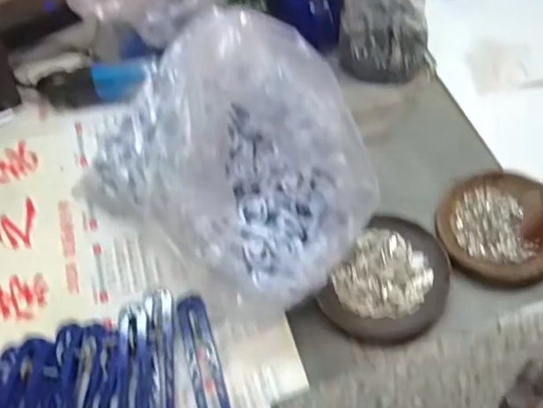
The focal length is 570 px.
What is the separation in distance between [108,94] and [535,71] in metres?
0.47

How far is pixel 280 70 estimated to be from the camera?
0.44 metres

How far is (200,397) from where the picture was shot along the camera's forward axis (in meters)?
0.45

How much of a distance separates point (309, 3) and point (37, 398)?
434 mm

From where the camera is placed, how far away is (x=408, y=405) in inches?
15.73

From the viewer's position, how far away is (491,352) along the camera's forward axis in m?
0.41

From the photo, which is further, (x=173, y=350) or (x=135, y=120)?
(x=135, y=120)

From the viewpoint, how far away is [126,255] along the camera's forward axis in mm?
542

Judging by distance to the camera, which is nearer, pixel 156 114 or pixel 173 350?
pixel 173 350

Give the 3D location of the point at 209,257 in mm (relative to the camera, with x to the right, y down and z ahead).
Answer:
(-50, 44, 470)

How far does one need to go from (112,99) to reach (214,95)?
21.8 cm

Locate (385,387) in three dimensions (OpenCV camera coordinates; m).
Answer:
(0.085, 0.136, 0.411)

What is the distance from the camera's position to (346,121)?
1.456 ft

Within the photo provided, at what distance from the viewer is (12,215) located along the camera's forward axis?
1.919 feet

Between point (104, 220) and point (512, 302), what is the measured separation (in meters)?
0.38

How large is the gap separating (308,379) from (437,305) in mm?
123

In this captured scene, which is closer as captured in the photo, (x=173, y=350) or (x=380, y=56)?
(x=173, y=350)

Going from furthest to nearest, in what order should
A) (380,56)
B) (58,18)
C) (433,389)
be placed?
(58,18)
(380,56)
(433,389)

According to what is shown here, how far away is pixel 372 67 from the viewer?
618 millimetres

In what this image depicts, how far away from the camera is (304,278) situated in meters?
0.46

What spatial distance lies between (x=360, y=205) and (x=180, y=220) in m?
0.15

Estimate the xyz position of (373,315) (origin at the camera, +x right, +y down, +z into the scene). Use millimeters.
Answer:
(86, 93, 465)

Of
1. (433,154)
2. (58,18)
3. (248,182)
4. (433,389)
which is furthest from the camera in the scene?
(58,18)
